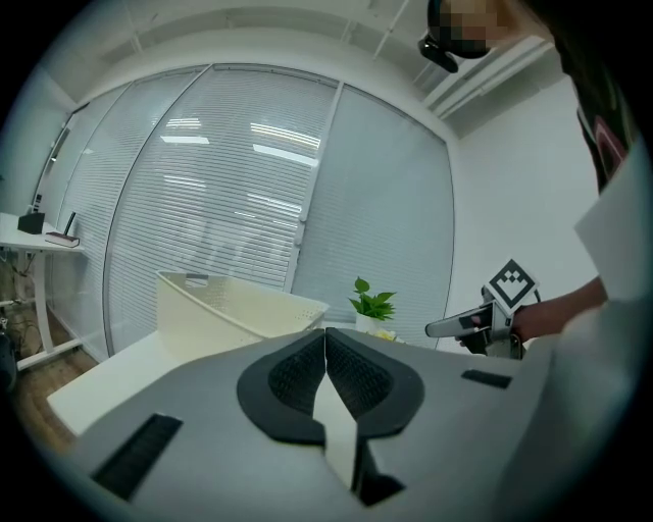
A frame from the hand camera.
In this picture, how far from the camera is pixel (431, 295) in millimetres?
Answer: 873
What's nearer the camera in this picture, pixel (273, 228) or pixel (465, 209)?
Answer: pixel (273, 228)
Has pixel (441, 242) got more than 400 mm of space between it and the camera?
Answer: Yes.
Pixel (333, 200) is less than 360 mm from camera, true?
Answer: No.
Which is more close to camera, pixel (273, 210) or pixel (260, 327)?
Answer: pixel (260, 327)
